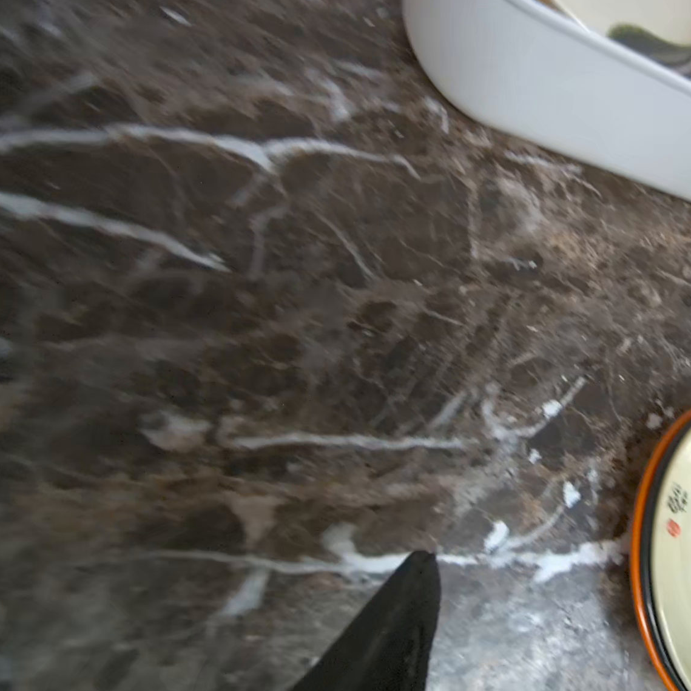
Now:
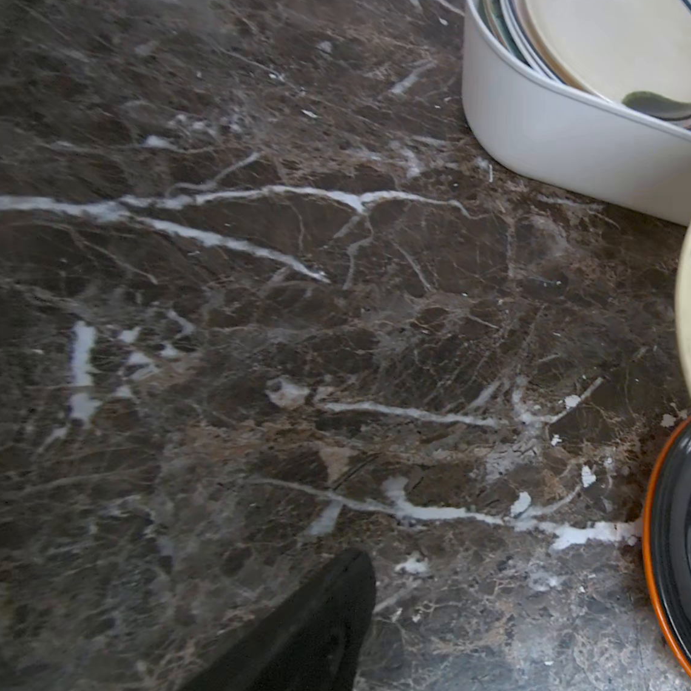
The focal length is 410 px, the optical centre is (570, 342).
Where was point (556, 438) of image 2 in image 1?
[535, 454]
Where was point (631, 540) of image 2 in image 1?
[617, 559]
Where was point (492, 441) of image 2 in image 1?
[460, 466]
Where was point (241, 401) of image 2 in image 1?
[103, 448]
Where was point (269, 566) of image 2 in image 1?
[168, 666]
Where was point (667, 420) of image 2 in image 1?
[653, 420]
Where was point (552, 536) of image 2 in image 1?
[534, 568]
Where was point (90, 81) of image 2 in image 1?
out of view
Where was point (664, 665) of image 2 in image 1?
[652, 684]
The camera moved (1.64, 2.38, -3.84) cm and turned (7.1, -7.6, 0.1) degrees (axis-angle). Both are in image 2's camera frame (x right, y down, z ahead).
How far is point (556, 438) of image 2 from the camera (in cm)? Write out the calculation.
Match in image 1: (535, 454)
Lens distortion: small, but non-square pixels can throw off triangulation
Estimated depth: about 22.4 cm
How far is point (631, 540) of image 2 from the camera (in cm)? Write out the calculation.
Match in image 1: (617, 559)
Lens distortion: small, but non-square pixels can throw off triangulation
Estimated depth: about 22.2 cm
